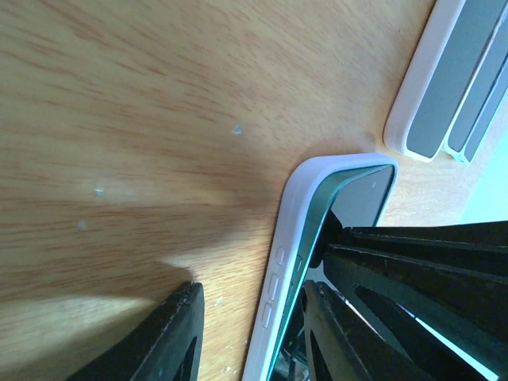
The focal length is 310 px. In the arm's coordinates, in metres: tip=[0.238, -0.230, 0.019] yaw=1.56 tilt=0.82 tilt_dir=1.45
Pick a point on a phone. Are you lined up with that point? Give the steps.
Phone: pixel (316, 184)
Where the gripper would land if it went straight down: (222, 273)
Offset right in the picture ≈ 0.034 m
Offset up in the picture ≈ 0.025 m
Picture right, in the arm's axes = (cos(yaw), sin(yaw)) = (cos(1.56), sin(1.56)) = (0.011, 1.000)
Picture up, in the arm's axes = (-sin(yaw), cos(yaw)) = (-1.000, 0.011)
Move = offset right * picture right + offset up * picture up = 0.034 * (0.011, 1.000) + 0.025 * (-1.000, 0.011) = (-0.025, 0.034) m
Goal = tip + move = (0.238, -0.230) + (-0.025, 0.034) = (0.213, -0.196) m
Length of the move = sqrt((-0.025)^2 + 0.034^2) = 0.042 m
Lined up (within 0.02 m)? 0.042 >= 0.02, so no
